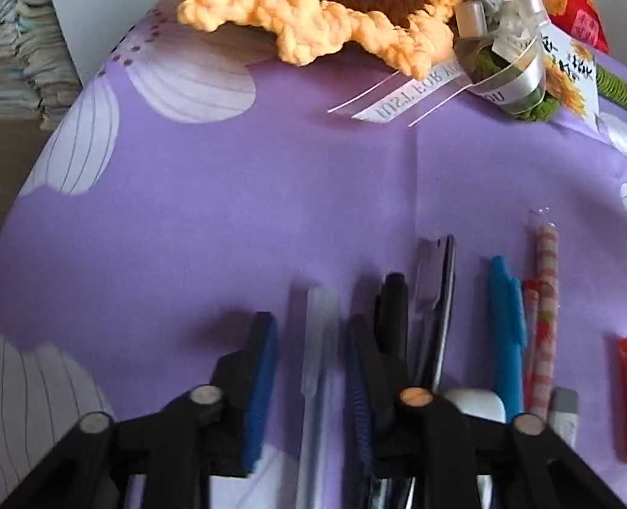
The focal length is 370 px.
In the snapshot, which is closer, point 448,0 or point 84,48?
point 448,0

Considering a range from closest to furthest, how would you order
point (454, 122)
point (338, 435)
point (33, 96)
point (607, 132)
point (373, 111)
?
point (338, 435), point (373, 111), point (454, 122), point (607, 132), point (33, 96)

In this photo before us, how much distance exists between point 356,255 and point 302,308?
0.030 metres

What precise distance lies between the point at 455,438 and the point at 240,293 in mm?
90

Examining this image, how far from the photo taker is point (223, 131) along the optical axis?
165 millimetres

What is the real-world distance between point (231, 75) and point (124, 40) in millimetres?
90

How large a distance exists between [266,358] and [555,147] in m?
0.206

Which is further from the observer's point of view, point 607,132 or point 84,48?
point 84,48

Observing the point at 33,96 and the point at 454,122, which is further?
the point at 33,96

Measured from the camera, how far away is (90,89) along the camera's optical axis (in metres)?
0.169

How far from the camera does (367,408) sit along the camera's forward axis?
0.083 meters

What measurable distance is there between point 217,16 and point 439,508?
185 mm

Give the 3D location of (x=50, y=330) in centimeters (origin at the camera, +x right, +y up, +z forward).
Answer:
(-10.1, -3.1, 11.6)

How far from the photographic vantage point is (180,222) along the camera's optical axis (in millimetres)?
142

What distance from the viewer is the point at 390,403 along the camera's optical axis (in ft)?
0.257

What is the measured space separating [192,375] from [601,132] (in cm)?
29.7

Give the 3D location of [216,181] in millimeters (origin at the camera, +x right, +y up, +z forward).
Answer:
(-41, 31, 153)

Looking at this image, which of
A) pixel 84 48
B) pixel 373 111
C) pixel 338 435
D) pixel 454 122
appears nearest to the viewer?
pixel 338 435

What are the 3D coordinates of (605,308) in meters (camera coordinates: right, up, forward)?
(0.148, -0.030, 0.146)

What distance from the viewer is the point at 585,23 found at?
279mm

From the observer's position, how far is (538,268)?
0.486 feet

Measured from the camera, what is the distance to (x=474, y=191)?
16.5 centimetres

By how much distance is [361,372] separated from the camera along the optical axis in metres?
0.094
